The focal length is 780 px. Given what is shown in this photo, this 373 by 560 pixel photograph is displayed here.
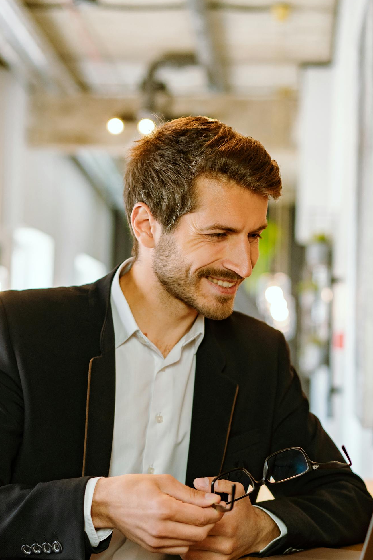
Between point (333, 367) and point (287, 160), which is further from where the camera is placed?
point (287, 160)

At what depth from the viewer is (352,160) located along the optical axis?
4.74 meters

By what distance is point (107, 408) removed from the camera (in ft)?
4.80

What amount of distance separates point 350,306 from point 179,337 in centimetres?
333

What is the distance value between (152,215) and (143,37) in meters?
6.00

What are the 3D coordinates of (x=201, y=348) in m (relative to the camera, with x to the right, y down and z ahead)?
(0.03, 0.15, 1.66)

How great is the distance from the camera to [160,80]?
8.39m

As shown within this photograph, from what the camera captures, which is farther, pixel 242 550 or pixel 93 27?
pixel 93 27

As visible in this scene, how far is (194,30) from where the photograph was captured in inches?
265

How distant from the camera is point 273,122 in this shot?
7.98 m

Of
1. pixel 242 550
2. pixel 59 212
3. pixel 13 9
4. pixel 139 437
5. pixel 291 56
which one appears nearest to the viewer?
pixel 242 550

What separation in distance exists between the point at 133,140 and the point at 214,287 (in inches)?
17.4

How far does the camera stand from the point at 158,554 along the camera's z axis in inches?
57.3

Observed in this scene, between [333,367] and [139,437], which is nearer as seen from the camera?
[139,437]

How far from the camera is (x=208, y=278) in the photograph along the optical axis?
1.58 meters

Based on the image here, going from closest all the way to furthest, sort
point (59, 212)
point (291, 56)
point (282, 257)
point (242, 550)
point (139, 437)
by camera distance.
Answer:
1. point (242, 550)
2. point (139, 437)
3. point (291, 56)
4. point (59, 212)
5. point (282, 257)

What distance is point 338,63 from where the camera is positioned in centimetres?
665

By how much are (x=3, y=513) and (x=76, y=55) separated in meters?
7.25

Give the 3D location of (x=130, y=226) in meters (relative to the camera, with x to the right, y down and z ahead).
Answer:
(-0.12, -0.12, 1.75)

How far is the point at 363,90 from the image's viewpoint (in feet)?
13.3

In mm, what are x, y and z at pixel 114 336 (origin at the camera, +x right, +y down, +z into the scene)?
(-143, 112, 1547)

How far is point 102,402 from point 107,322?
0.17m

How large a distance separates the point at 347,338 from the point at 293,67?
12.6ft
